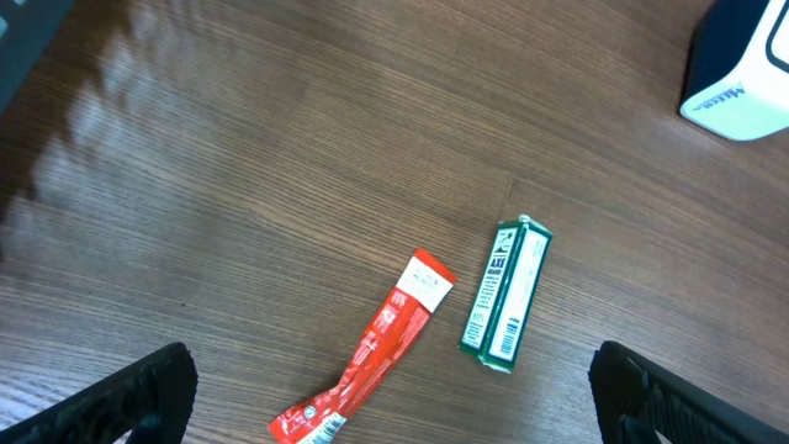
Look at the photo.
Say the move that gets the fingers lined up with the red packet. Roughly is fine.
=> 50mm to the left, 139mm down.
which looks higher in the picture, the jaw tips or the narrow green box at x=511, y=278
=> The narrow green box at x=511, y=278.
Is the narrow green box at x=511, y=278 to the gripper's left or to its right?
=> Right.
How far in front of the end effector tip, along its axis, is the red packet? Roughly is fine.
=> 91mm.
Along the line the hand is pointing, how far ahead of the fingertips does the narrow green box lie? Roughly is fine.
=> 147mm.
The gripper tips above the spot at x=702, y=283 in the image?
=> No.
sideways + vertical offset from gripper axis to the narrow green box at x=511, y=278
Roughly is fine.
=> 75mm to the right, 74mm down.
